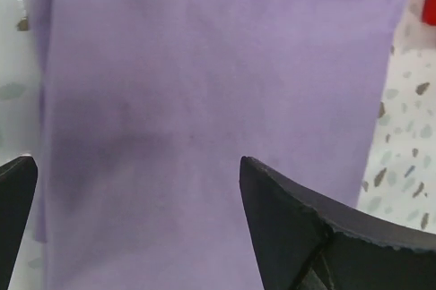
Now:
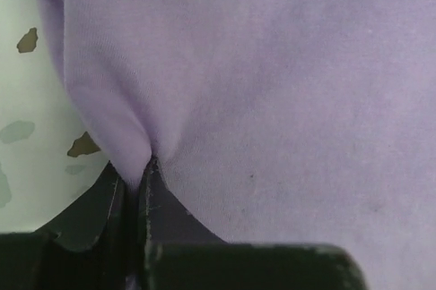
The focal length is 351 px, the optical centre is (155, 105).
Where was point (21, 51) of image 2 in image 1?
[19, 29]
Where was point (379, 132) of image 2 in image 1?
[277, 108]
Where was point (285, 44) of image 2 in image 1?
[210, 39]
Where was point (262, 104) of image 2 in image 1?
[193, 82]
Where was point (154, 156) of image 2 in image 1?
moved
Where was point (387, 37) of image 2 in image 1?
[280, 39]
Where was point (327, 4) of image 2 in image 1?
[239, 13]
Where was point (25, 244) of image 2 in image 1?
on the gripper
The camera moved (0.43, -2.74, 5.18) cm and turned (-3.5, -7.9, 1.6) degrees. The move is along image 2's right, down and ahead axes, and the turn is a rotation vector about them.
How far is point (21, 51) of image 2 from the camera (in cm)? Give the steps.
Match in image 1: (19, 29)
Lens distortion: small
With the camera's turn undone = (19, 29) rotated by (3.5, 7.9, -1.6) degrees = (68, 13)
Parallax in x = 68 − 21 = 47 px
Pixels from centre = 68 − 155 = -87 px
Depth = (focal length × move right − pixels from centre × move ahead) ÷ parallax = (351 × 0.43 − (-87) × 5.18) ÷ 47 = (150.93 − (-450.66)) ÷ 47 = 601.59 ÷ 47 = 12.8 cm
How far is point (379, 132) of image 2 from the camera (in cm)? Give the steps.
Match in image 1: (277, 108)
Lens distortion: small
With the camera's turn undone = (277, 108) rotated by (3.5, 7.9, -1.6) degrees = (334, 82)
Parallax in y = 82 − 132 = -50 px
Pixels from centre = 82 − 105 = -23 px
Depth = (focal length × move down − pixels from centre × move ahead) ÷ parallax = (351 × (-2.74) − (-23) × 5.18) ÷ (-50) = (-961.74 − (-119.14)) ÷ (-50) = -842.6 ÷ (-50) = 16.9 cm
